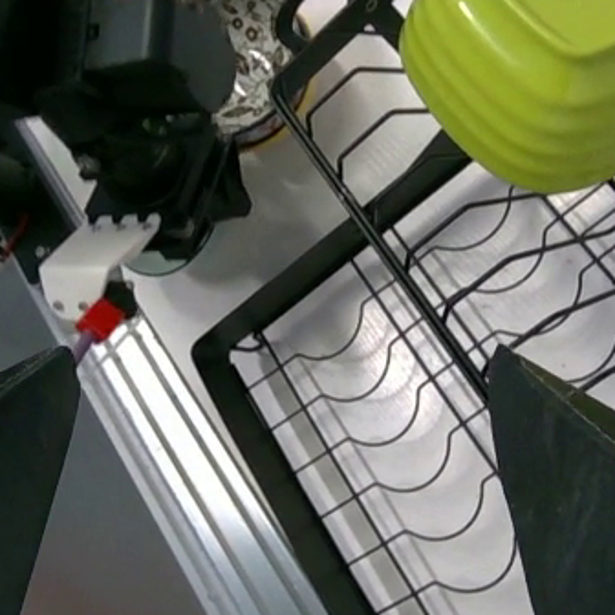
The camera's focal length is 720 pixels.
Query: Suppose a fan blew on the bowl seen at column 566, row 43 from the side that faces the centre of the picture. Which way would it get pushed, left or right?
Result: right
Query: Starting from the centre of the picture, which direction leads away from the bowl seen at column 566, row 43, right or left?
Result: left
